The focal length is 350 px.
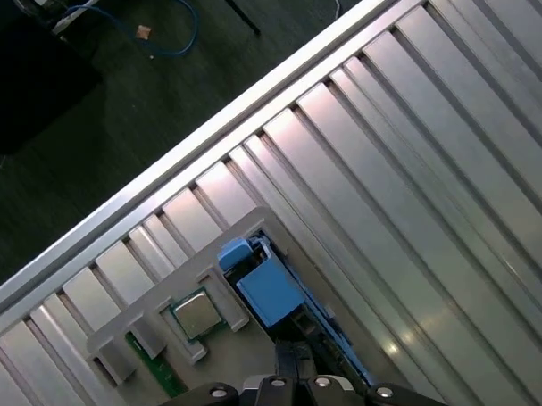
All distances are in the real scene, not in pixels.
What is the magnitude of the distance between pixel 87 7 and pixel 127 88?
27.5 centimetres

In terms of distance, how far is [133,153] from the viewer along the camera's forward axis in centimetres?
117.2

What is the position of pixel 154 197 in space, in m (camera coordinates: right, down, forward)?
(-0.109, -0.005, 0.328)

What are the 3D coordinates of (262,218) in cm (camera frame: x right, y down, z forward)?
(-0.8, 1.4, 31.7)

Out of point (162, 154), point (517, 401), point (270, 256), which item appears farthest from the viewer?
point (162, 154)

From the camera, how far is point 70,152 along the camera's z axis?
1.181m

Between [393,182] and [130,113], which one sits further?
[130,113]

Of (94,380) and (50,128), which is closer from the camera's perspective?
(94,380)

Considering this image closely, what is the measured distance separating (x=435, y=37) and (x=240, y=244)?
0.969 feet

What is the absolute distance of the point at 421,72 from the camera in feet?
1.079

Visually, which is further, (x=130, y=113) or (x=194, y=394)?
(x=130, y=113)

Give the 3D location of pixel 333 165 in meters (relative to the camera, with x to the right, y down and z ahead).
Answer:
(0.058, -0.034, 0.326)

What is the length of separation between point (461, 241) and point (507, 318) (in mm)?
80

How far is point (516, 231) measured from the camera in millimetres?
319

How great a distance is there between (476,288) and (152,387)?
12.07 inches

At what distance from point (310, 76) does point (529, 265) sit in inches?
10.45

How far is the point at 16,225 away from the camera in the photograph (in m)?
1.172

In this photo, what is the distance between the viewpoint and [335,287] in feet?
1.052

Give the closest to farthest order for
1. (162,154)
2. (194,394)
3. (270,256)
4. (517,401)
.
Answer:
(194,394) < (270,256) < (517,401) < (162,154)

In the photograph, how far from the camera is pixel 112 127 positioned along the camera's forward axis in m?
1.182

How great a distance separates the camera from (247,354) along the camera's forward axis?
0.312m

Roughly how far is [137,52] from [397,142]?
3.727 feet

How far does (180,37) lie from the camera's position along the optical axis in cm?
119.9
